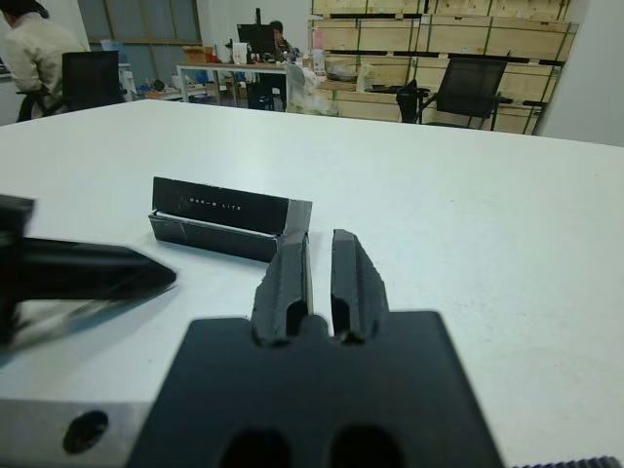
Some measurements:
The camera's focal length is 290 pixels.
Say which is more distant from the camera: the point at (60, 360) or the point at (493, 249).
the point at (493, 249)
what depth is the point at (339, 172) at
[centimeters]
38.3 centimeters
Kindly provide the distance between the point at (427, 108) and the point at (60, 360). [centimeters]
255.7 centimeters
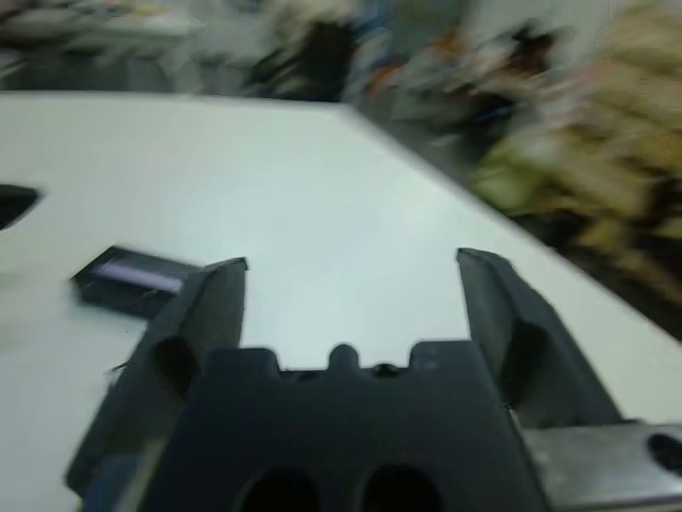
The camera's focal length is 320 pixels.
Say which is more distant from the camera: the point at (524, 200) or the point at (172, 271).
the point at (524, 200)
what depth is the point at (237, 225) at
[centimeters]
42.5 centimeters
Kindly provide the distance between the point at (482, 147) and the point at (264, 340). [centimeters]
325.0 centimeters
